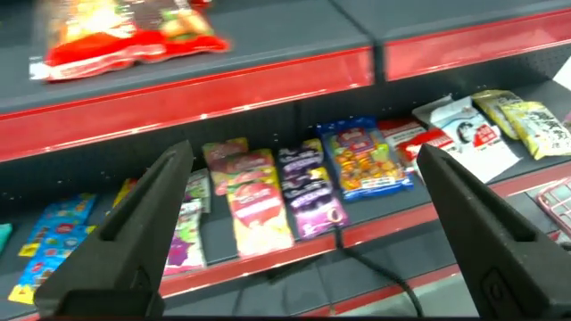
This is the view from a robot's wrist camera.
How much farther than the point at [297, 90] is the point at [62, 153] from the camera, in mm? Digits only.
357
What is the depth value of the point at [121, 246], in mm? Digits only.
75
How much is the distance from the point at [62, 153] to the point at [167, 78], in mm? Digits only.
548
